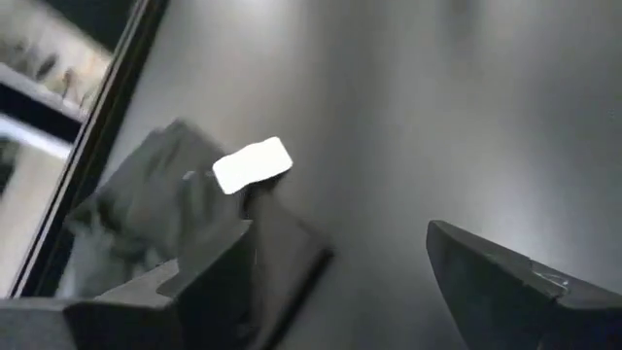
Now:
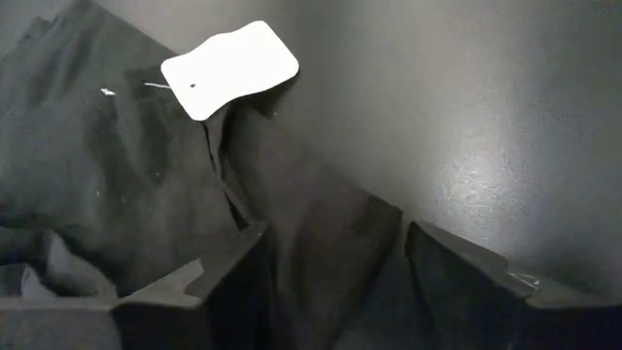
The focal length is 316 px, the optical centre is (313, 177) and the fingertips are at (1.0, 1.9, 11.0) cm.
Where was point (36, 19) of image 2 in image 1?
[152, 132]
